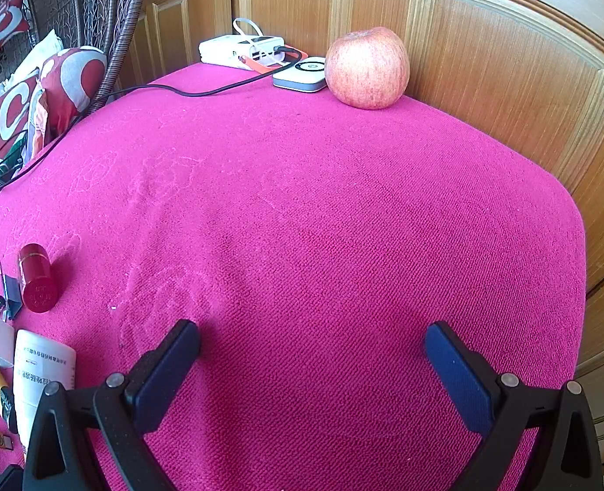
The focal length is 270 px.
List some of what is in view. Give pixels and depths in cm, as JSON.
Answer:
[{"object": "apple", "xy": [367, 68], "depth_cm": 18.8}]

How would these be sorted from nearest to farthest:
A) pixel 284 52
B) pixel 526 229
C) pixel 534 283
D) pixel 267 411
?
pixel 267 411
pixel 534 283
pixel 526 229
pixel 284 52

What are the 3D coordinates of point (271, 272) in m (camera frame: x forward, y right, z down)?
(0.133, -0.015, 0.013)

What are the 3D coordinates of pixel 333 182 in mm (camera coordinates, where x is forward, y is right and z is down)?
(170, 20, -41)

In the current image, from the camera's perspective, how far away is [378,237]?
143mm

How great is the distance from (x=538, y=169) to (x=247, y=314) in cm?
29.2

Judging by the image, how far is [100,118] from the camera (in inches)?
10.63

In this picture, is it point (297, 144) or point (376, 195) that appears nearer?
point (376, 195)

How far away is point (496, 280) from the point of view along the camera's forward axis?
123 mm

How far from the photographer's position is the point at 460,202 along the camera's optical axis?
6.22 inches

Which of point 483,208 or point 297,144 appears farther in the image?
point 297,144

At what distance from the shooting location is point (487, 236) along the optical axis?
141mm

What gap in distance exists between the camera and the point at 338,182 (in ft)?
0.555

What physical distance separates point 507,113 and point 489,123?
1.03 inches

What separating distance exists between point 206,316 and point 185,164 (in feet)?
0.415

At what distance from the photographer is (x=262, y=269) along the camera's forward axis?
5.25 inches

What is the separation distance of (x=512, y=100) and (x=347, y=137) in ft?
0.613

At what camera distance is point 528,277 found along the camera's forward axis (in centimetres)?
12.2
